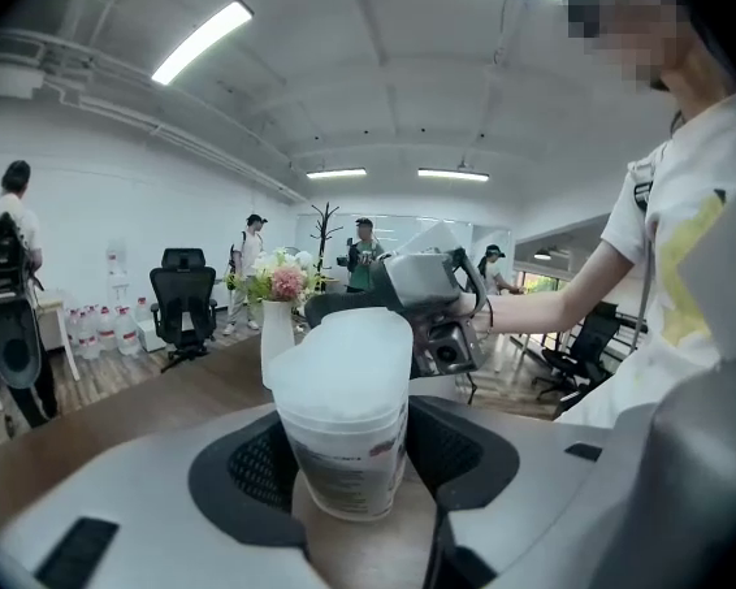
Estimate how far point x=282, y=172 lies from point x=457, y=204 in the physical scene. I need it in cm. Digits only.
405
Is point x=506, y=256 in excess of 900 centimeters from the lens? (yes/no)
No
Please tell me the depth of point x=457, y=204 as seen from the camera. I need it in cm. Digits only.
401
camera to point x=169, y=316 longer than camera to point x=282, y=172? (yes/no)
No
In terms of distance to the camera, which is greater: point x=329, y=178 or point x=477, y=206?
point x=329, y=178
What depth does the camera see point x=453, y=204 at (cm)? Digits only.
403
